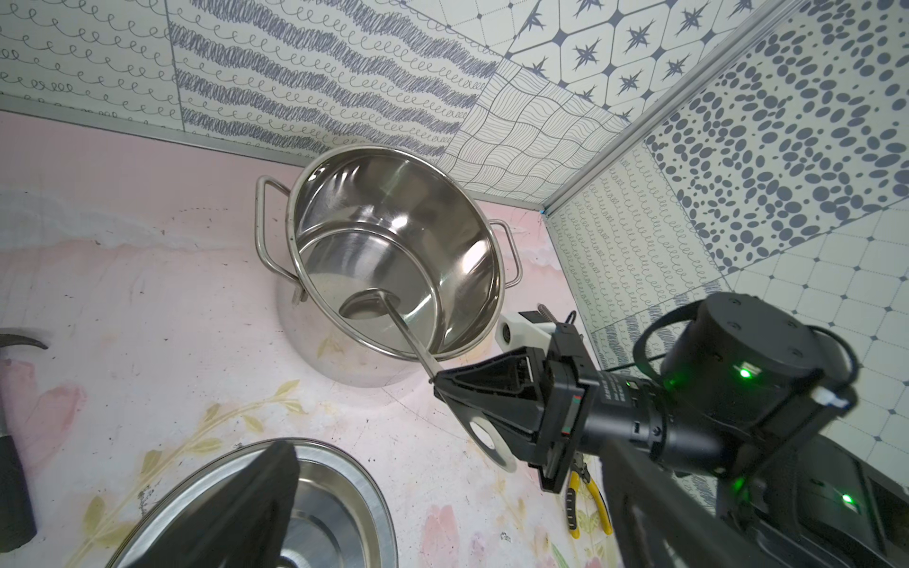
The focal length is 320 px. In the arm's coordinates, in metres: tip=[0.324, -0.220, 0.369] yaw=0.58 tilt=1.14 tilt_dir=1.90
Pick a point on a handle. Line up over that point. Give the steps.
Handle: pixel (260, 231)
Going straight down, the gripper lands at: (296, 497)
Error right in the picture ≈ -0.096 m
Error up in the picture ≈ 0.171 m
Picture right, in the arm's axes = (cos(yaw), sin(yaw)) = (cos(0.58), sin(0.58)) = (0.836, 0.548)
Picture up, in the arm's axes = (-sin(yaw), cos(yaw)) = (-0.548, 0.836)
Move = error right × picture right + error up × picture up = -0.096 × (0.836, 0.548) + 0.171 × (-0.548, 0.836) = (-0.174, 0.090) m
Goal = tip + move = (0.324, -0.220) + (-0.174, 0.090) = (0.150, -0.130) m
Distance to move = √((-0.174)² + 0.090²) = 0.196 m
Lined up already (within 0.02 m)? 0.196 ≥ 0.02, so no
